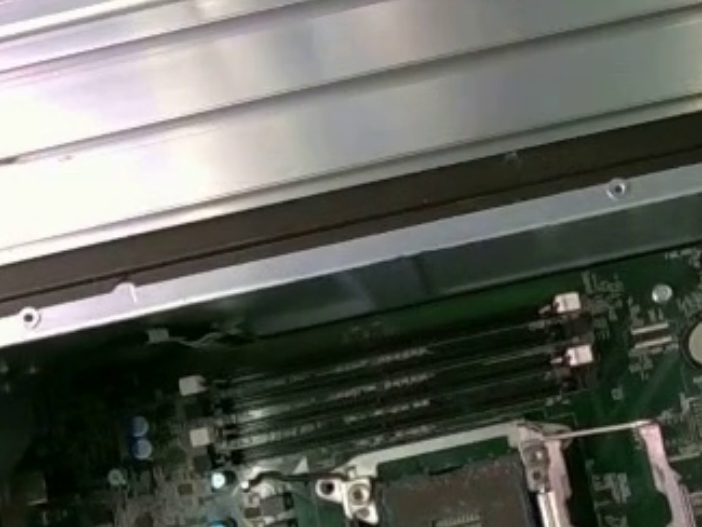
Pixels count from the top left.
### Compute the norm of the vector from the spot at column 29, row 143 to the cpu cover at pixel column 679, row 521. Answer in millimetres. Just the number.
320

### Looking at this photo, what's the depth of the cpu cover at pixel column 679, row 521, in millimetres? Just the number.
312

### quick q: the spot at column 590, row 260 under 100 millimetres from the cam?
no

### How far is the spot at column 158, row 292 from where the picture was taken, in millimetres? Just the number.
202

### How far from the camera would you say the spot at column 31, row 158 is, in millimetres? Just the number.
400

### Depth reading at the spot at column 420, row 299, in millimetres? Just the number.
336

